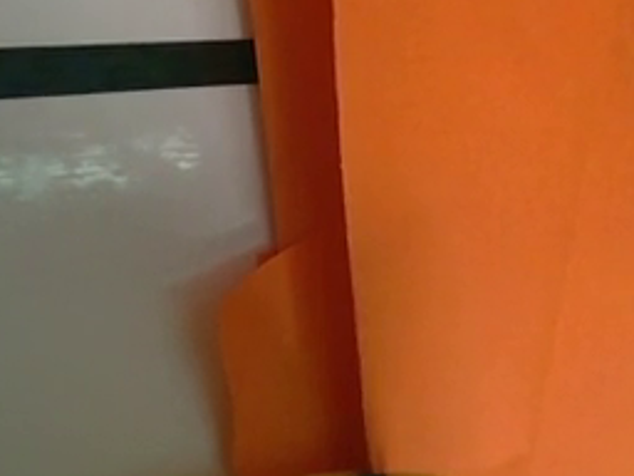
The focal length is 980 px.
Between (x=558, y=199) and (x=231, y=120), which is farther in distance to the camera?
(x=558, y=199)

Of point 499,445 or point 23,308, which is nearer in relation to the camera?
point 23,308

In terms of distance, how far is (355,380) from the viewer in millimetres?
97

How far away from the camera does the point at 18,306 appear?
0.08 meters

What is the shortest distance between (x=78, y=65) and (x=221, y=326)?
0.03 meters

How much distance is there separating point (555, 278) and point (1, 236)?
0.06 m

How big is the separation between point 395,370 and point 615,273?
0.108 feet

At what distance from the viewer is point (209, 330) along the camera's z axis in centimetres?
8.8

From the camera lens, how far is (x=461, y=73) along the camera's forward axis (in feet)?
0.33

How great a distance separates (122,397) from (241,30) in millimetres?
33

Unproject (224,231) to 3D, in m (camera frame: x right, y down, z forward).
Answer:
(-0.008, -0.001, 0.088)

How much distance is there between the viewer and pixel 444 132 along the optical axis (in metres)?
0.10

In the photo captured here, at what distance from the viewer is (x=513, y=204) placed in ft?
0.35

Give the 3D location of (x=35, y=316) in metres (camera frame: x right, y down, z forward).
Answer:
(-0.022, 0.006, 0.080)

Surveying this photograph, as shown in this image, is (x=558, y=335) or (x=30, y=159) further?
(x=558, y=335)

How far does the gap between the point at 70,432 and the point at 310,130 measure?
0.111 feet

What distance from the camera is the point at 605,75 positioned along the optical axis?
0.363 feet

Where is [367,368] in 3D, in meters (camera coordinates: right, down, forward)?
(0.005, 0.013, 0.097)

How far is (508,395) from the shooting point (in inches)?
4.25

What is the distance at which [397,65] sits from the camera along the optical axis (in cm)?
9.6
